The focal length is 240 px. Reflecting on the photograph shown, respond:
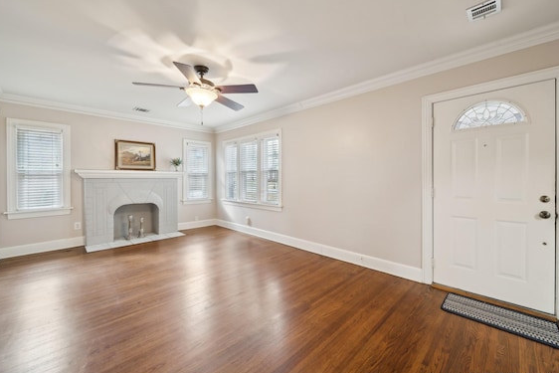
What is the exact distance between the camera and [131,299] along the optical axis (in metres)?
2.69

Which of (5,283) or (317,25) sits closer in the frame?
(317,25)

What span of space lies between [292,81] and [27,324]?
12.2 ft

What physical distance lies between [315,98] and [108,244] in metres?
4.69

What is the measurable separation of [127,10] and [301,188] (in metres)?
3.24

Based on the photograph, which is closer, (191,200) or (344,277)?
(344,277)

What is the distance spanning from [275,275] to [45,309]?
234 cm

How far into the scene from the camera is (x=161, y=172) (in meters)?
5.46

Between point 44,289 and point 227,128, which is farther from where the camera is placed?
point 227,128

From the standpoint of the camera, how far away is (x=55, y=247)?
4501 mm

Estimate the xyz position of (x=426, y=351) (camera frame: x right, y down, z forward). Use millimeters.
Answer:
(1109, 1235, 1795)

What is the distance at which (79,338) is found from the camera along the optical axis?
206cm

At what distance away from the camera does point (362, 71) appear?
2.93 meters

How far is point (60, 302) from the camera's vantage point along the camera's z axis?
2634 millimetres

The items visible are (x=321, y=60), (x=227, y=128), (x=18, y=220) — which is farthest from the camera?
(x=227, y=128)

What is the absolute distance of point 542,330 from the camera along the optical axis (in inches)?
76.7

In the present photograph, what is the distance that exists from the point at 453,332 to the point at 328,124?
297cm

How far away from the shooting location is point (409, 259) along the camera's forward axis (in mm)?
3004

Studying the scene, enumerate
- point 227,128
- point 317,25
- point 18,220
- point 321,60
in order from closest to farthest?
point 317,25, point 321,60, point 18,220, point 227,128

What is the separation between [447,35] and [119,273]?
4745 millimetres

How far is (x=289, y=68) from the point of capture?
9.45 feet

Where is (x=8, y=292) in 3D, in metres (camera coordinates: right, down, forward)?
(-2.99, 1.17, 2.86)

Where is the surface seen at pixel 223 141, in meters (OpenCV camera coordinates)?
(-1.40, -1.16, 6.17)
